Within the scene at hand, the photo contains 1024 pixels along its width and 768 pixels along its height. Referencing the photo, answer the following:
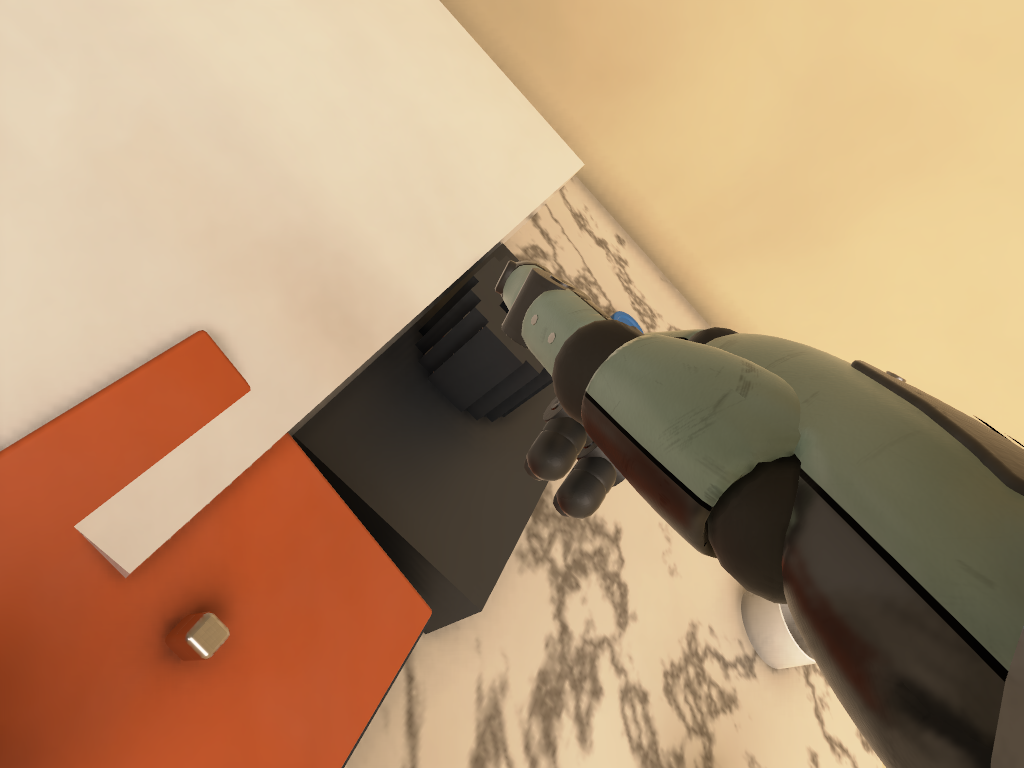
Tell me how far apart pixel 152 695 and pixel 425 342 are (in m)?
0.214

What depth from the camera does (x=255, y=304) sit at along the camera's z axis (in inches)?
9.35

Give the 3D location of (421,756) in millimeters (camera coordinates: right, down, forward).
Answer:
(-43, 176, 296)

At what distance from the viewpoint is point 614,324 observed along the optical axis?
103 millimetres

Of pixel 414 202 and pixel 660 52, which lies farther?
pixel 660 52

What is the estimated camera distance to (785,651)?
0.485 meters

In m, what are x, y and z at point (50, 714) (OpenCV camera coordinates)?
(-0.112, 0.080, 0.152)

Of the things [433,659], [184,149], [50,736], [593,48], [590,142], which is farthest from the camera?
[590,142]

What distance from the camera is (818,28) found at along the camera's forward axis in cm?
56.4

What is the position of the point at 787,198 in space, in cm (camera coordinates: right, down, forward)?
(28.6, -19.2, 64.8)

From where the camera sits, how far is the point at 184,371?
0.665 ft

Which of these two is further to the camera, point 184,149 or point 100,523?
point 184,149

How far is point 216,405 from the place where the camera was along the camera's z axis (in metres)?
0.208

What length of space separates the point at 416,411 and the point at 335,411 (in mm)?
46

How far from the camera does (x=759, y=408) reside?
0.258 ft

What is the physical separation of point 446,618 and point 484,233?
0.688 ft

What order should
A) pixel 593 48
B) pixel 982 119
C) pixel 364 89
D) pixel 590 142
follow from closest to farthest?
pixel 364 89
pixel 982 119
pixel 593 48
pixel 590 142

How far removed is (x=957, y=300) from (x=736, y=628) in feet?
1.371

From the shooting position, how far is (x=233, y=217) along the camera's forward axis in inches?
9.87

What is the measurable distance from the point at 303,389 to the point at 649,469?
17.7 centimetres

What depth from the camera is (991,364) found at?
65.9 centimetres

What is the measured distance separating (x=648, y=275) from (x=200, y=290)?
1.854 ft

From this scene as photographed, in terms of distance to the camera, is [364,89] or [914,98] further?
[914,98]
